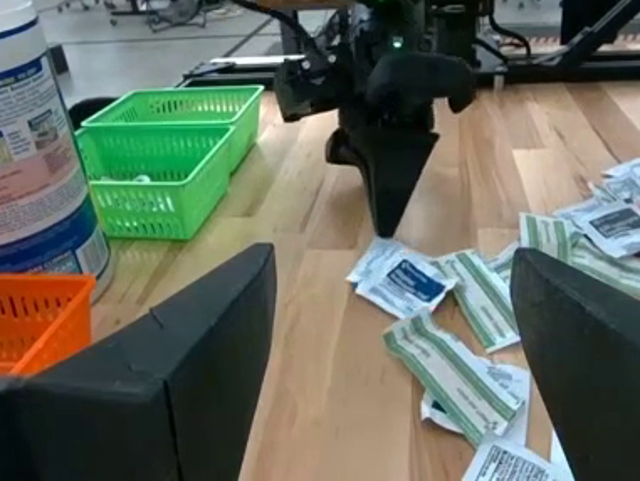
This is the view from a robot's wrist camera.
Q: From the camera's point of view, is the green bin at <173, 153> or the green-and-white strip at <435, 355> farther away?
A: The green bin
